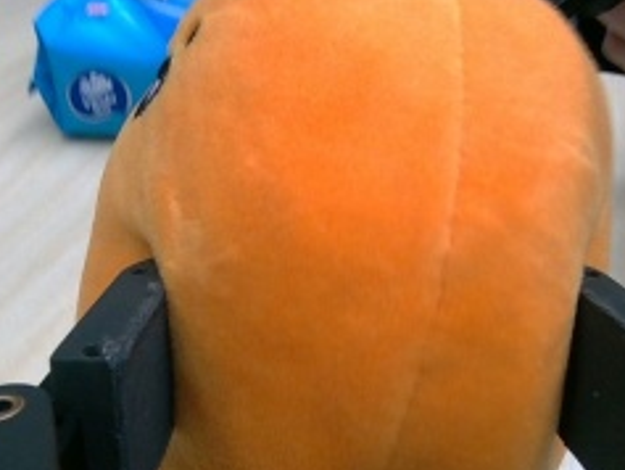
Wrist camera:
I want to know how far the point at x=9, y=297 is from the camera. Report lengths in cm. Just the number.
24

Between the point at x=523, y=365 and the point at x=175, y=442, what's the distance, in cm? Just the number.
5

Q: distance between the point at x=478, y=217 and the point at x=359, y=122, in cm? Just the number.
2

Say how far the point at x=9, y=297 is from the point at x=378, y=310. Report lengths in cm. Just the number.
22

